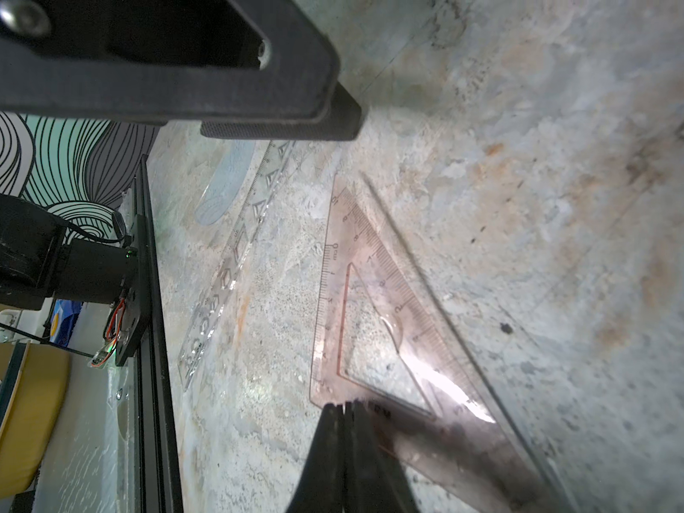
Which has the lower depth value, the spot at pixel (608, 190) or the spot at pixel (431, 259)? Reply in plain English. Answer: Of the spot at pixel (608, 190) and the spot at pixel (431, 259), the camera is closer to the spot at pixel (608, 190).
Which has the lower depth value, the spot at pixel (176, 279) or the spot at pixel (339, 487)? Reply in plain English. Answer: Of the spot at pixel (176, 279) and the spot at pixel (339, 487), the camera is closer to the spot at pixel (339, 487).
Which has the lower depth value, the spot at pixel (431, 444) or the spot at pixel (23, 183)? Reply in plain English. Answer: Of the spot at pixel (431, 444) and the spot at pixel (23, 183), the camera is closer to the spot at pixel (431, 444).
